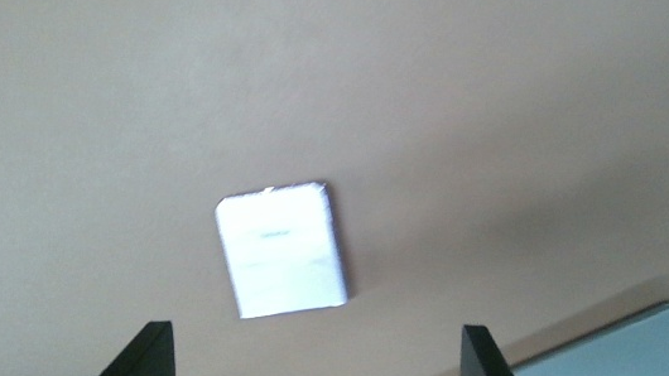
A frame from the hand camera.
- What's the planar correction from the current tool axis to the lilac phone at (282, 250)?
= Left 3.7 centimetres and down 2.2 centimetres
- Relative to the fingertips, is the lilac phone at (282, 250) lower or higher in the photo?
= Higher
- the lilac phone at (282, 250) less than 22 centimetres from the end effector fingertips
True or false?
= True
